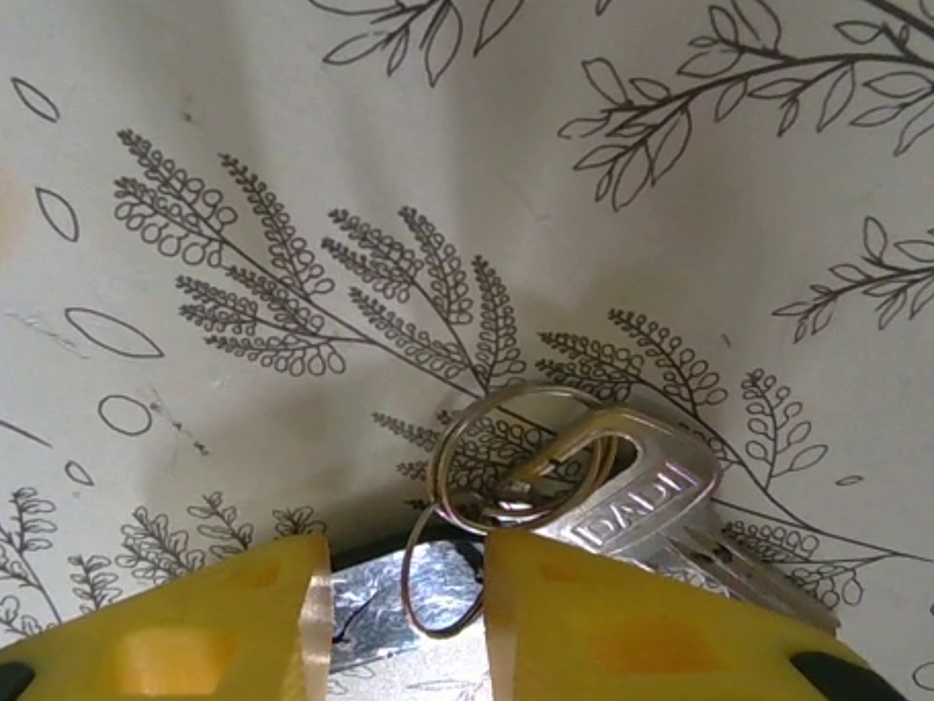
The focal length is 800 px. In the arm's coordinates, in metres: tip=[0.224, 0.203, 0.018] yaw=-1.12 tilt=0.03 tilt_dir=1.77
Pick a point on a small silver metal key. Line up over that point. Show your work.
Small silver metal key: pixel (640, 497)
Going straight down, the gripper lands at: (410, 520)
Offset right in the image ≈ 0.028 m
Offset up in the image ≈ 0.004 m
Image right, in the arm's axes = (cos(yaw), sin(yaw)) = (cos(-1.12), sin(-1.12)) = (0.436, -0.900)
Image up, in the arm's axes = (-sin(yaw), cos(yaw)) = (0.900, 0.436)
Move = offset right · image right + offset up · image up = 0.028 · (0.436, -0.900) + 0.004 · (0.900, 0.436) = (0.016, -0.023) m
Goal = tip + move = (0.224, 0.203) + (0.016, -0.023) = (0.240, 0.180) m
Distance to move = √(0.016² + (-0.023)²) = 0.028 m
Lined up to begin with (within 0.02 m)? 0.028 ≥ 0.02, so no
